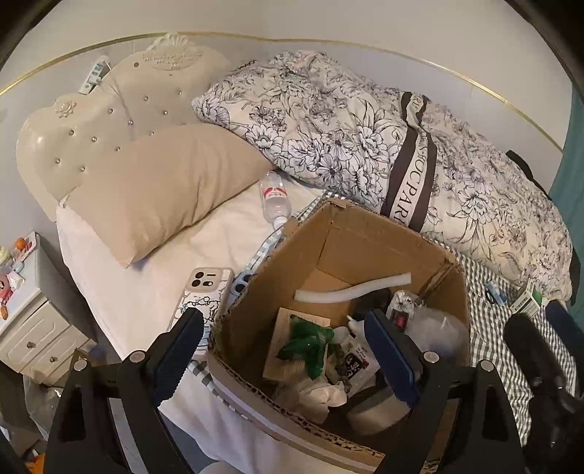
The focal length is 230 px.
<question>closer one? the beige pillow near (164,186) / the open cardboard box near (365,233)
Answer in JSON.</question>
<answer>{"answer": "open cardboard box"}</answer>
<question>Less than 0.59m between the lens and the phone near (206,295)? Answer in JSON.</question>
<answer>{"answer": true}</answer>
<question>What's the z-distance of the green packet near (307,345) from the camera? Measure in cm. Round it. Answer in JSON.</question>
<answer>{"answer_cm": 23}</answer>
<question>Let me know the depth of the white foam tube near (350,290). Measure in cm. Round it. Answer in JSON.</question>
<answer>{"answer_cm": 33}</answer>
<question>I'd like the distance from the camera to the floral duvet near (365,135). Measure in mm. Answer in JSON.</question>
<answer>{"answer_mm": 513}</answer>
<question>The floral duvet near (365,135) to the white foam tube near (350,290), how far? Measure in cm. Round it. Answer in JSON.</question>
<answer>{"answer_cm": 42}</answer>
